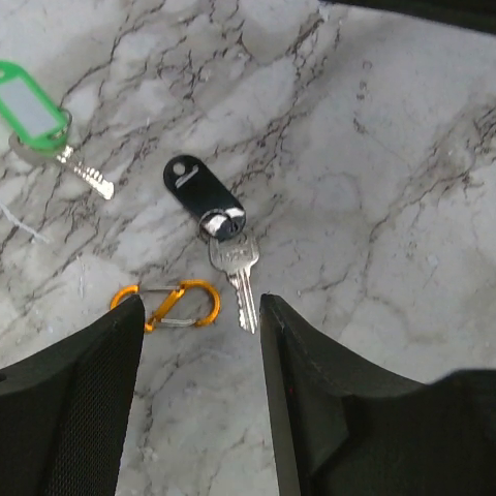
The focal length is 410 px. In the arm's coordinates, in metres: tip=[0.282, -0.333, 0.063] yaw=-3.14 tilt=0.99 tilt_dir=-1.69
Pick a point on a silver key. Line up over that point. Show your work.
Silver key: pixel (235, 255)
Spot straight below the gripper: (187, 301)
Gap right in the picture: about 0.023 m
Gap up in the picture: about 0.023 m
Picture right, in the arm's axes = (cos(yaw), sin(yaw)) = (cos(-3.14), sin(-3.14)) = (-1.000, -0.002)
Picture up, in the arm's axes = (-sin(yaw), cos(yaw)) = (0.002, -1.000)
Move = gap right * picture right + gap up * picture up = 0.023 * (-1.000, -0.002) + 0.023 * (0.002, -1.000) = (-0.023, -0.023) m
New position = tip + move = (0.282, -0.333) + (-0.023, -0.023) = (0.259, -0.356) m
Length of the move = sqrt((-0.023)^2 + (-0.023)^2) = 0.033 m
Lined up before moving (within 0.02 m)? 0.033 >= 0.02, so no
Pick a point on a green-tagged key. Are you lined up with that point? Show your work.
Green-tagged key: pixel (14, 93)
Spot straight below the gripper: (187, 301)
Gap right in the picture: about -0.080 m
Gap up in the picture: about 0.094 m
Picture right, in the arm's axes = (cos(yaw), sin(yaw)) = (cos(-3.14), sin(-3.14)) = (-1.000, -0.002)
Picture up, in the arm's axes = (-sin(yaw), cos(yaw)) = (0.002, -1.000)
Move = gap right * picture right + gap up * picture up = -0.080 * (-1.000, -0.002) + 0.094 * (0.002, -1.000) = (0.080, -0.094) m
New position = tip + move = (0.282, -0.333) + (0.080, -0.094) = (0.362, -0.427) m
Length of the move = sqrt(0.080^2 + (-0.094)^2) = 0.123 m
Lined up (within 0.02 m)? 0.123 >= 0.02, so no
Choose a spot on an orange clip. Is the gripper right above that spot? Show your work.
Orange clip: pixel (157, 319)
Spot straight below the gripper: (187, 301)
Gap right in the picture: about -0.014 m
Gap up in the picture: about -0.008 m
Picture right, in the arm's axes = (cos(yaw), sin(yaw)) = (cos(-3.14), sin(-3.14)) = (-1.000, -0.002)
Picture up, in the arm's axes = (-sin(yaw), cos(yaw)) = (0.002, -1.000)
Move = gap right * picture right + gap up * picture up = -0.014 * (-1.000, -0.002) + (-0.008) * (0.002, -1.000) = (0.014, 0.008) m
New position = tip + move = (0.282, -0.333) + (0.014, 0.008) = (0.296, -0.325) m
Length of the move = sqrt(0.014^2 + 0.008^2) = 0.016 m
Lined up (within 0.02 m)? 0.016 < 0.02, so yes
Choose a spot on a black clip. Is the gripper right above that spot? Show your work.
Black clip: pixel (193, 185)
Spot straight below the gripper: (187, 301)
Gap right in the picture: about 0.002 m
Gap up in the picture: about 0.056 m
Picture right, in the arm's axes = (cos(yaw), sin(yaw)) = (cos(-3.14), sin(-3.14)) = (-1.000, -0.002)
Picture up, in the arm's axes = (-sin(yaw), cos(yaw)) = (0.002, -1.000)
Move = gap right * picture right + gap up * picture up = 0.002 * (-1.000, -0.002) + 0.056 * (0.002, -1.000) = (-0.002, -0.056) m
New position = tip + move = (0.282, -0.333) + (-0.002, -0.056) = (0.280, -0.389) m
Length of the move = sqrt((-0.002)^2 + (-0.056)^2) = 0.056 m
Lined up (within 0.02 m)? 0.056 >= 0.02, so no
